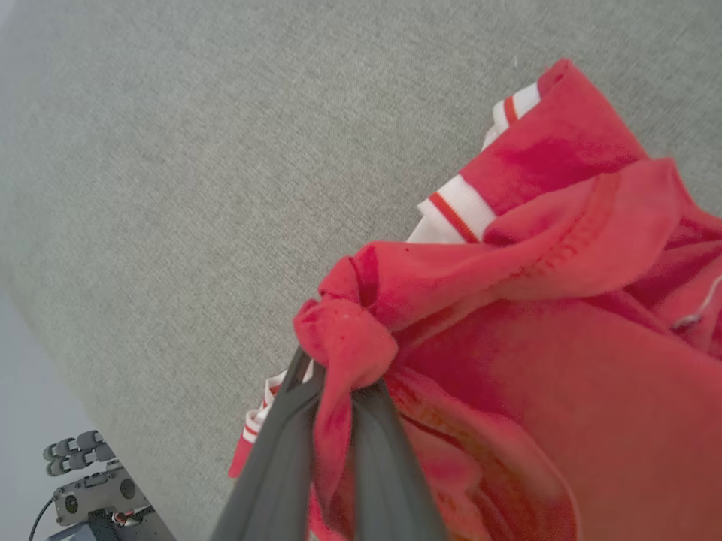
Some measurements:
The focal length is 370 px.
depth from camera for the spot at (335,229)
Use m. 0.169
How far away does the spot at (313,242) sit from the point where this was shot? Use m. 0.172
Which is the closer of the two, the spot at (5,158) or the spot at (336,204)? spot at (336,204)
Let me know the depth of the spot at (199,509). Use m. 0.184
